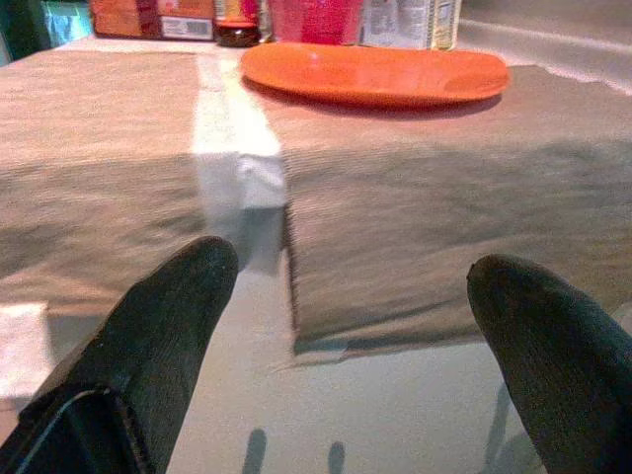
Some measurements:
Query: Point (394,275) is how far from the camera?
Result: 10 inches
Query: Depth to point (442,250), please.
Result: 10 inches
Query: Please determine how far apart point (597,250) and point (394,275) are.
Result: 7 inches
